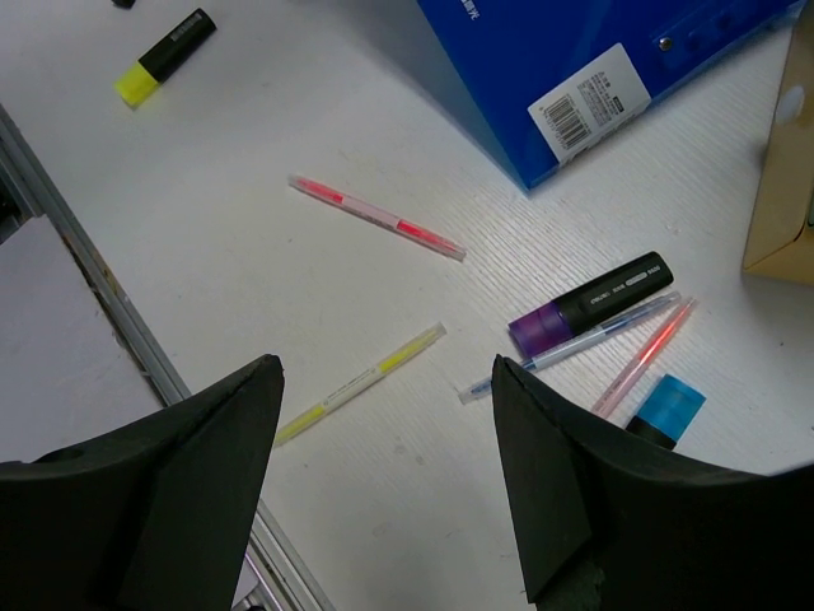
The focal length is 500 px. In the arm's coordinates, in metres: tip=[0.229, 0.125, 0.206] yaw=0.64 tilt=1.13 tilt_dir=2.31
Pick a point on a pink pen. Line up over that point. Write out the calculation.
Pink pen: pixel (377, 217)
Going straight down, the gripper lands at: (458, 403)
Gap right in the image ≈ -0.056 m
Gap up in the image ≈ 0.135 m
Image right, in the arm's axes = (cos(yaw), sin(yaw)) = (cos(0.64), sin(0.64)) = (0.802, 0.597)
Image up, in the arm's axes = (-sin(yaw), cos(yaw)) = (-0.597, 0.802)
Move = gap right × image right + gap up × image up = -0.056 × (0.802, 0.597) + 0.135 × (-0.597, 0.802) = (-0.126, 0.075) m
Target = tip + move = (0.229, 0.125) + (-0.126, 0.075) = (0.103, 0.200) m
Distance to move = √((-0.126)² + 0.075²) = 0.147 m
Lined up to begin with (within 0.02 m)? 0.147 ≥ 0.02, so no
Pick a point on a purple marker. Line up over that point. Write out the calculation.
Purple marker: pixel (593, 307)
Going straight down, the gripper lands at: (458, 403)
Gap right in the image ≈ 0.089 m
Gap up in the image ≈ 0.057 m
Image right, in the arm's axes = (cos(yaw), sin(yaw)) = (cos(0.64), sin(0.64)) = (0.802, 0.597)
Image up, in the arm's axes = (-sin(yaw), cos(yaw)) = (-0.597, 0.802)
Move = gap right × image right + gap up × image up = 0.089 × (0.802, 0.597) + 0.057 × (-0.597, 0.802) = (0.037, 0.099) m
Target = tip + move = (0.229, 0.125) + (0.037, 0.099) = (0.266, 0.224) m
Distance to move = √(0.037² + 0.099²) = 0.106 m
Lined up to begin with (within 0.02 m)? 0.106 ≥ 0.02, so no
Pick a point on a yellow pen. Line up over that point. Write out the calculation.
Yellow pen: pixel (361, 381)
Going straight down, the gripper lands at: (458, 403)
Gap right in the image ≈ -0.067 m
Gap up in the image ≈ 0.015 m
Image right, in the arm's axes = (cos(yaw), sin(yaw)) = (cos(0.64), sin(0.64)) = (0.802, 0.597)
Image up, in the arm's axes = (-sin(yaw), cos(yaw)) = (-0.597, 0.802)
Move = gap right × image right + gap up × image up = -0.067 × (0.802, 0.597) + 0.015 × (-0.597, 0.802) = (-0.063, -0.028) m
Target = tip + move = (0.229, 0.125) + (-0.063, -0.028) = (0.166, 0.097) m
Distance to move = √((-0.063)² + (-0.028)²) = 0.069 m
Lined up to begin with (within 0.02 m)? 0.069 ≥ 0.02, so no
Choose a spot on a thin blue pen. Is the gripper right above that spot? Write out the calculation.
Thin blue pen: pixel (571, 346)
Going straight down, the gripper lands at: (458, 403)
Gap right in the image ≈ 0.074 m
Gap up in the image ≈ 0.034 m
Image right, in the arm's axes = (cos(yaw), sin(yaw)) = (cos(0.64), sin(0.64)) = (0.802, 0.597)
Image up, in the arm's axes = (-sin(yaw), cos(yaw)) = (-0.597, 0.802)
Move = gap right × image right + gap up × image up = 0.074 × (0.802, 0.597) + 0.034 × (-0.597, 0.802) = (0.039, 0.071) m
Target = tip + move = (0.229, 0.125) + (0.039, 0.071) = (0.268, 0.196) m
Distance to move = √(0.039² + 0.071²) = 0.081 m
Lined up (within 0.02 m)? 0.081 ≥ 0.02, so no
